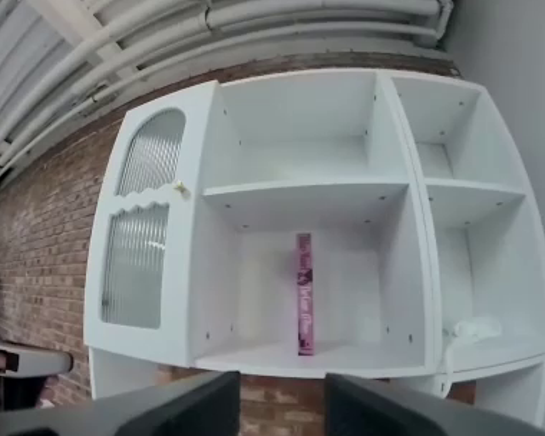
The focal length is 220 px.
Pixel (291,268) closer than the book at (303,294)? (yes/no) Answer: no
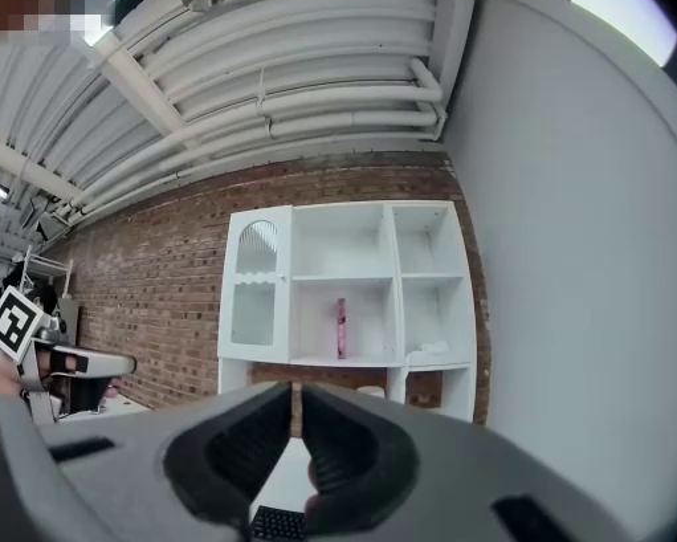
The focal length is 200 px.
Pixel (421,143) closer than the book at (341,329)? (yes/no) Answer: no
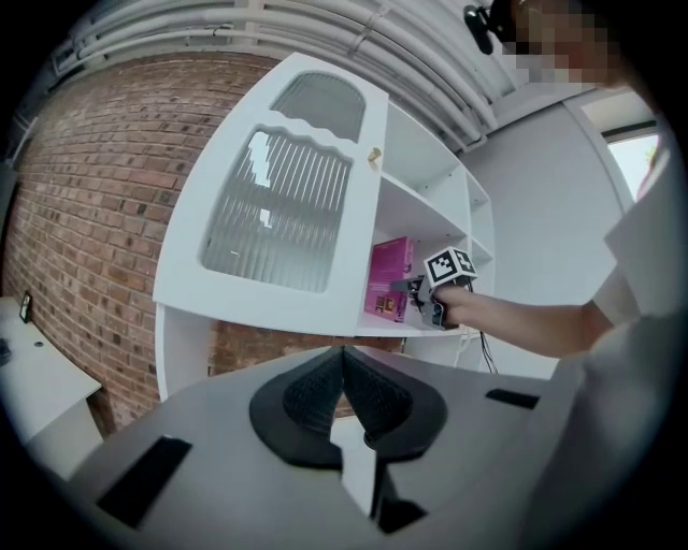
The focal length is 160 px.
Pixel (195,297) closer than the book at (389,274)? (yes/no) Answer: yes
